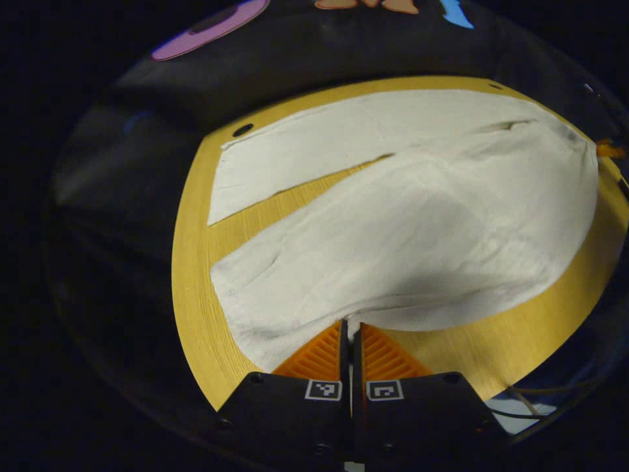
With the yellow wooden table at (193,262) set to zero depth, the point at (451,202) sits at -59mm.
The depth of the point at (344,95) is 350mm.
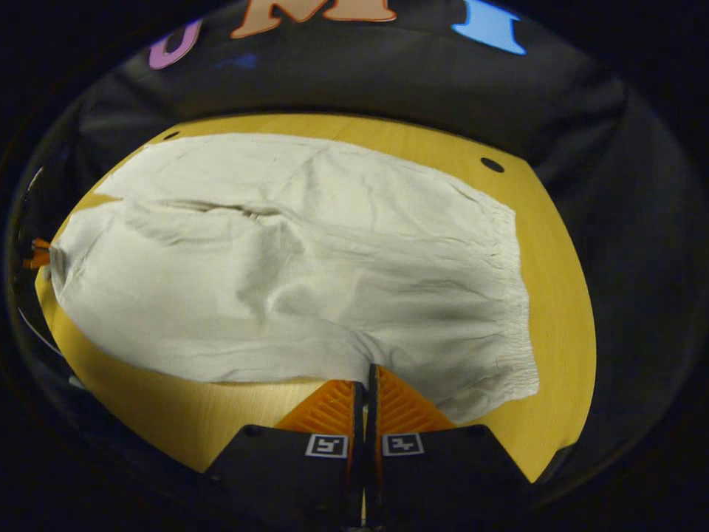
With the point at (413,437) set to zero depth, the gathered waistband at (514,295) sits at 145mm.
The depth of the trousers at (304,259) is 215mm.
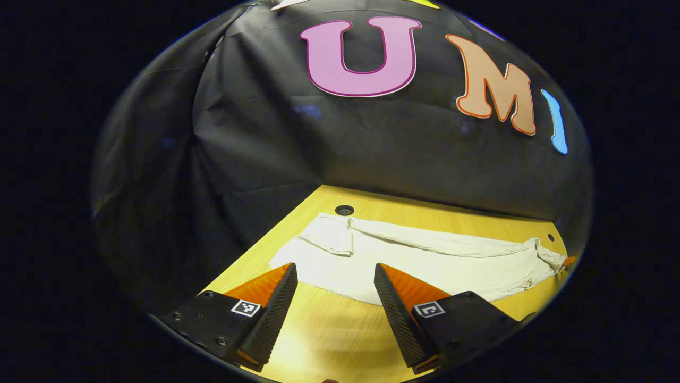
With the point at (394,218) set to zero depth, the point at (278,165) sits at 85mm.
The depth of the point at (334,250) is 320mm.
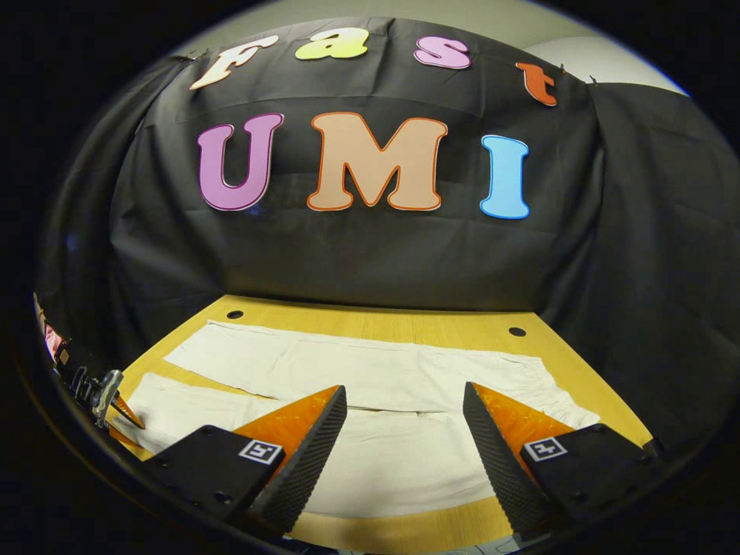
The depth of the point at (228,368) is 429mm.
